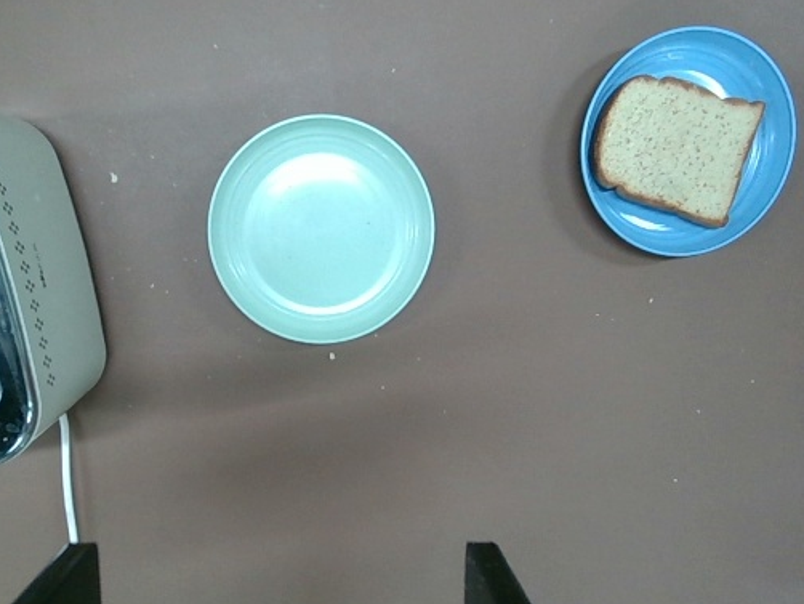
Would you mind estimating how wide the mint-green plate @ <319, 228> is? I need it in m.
Approx. 0.200 m
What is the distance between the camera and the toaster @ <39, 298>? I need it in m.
Approx. 0.427 m
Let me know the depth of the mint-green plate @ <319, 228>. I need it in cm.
Approx. 56.3 cm
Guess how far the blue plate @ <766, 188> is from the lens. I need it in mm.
Approx. 568 mm
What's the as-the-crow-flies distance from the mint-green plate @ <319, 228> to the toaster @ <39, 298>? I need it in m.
Approx. 0.246 m
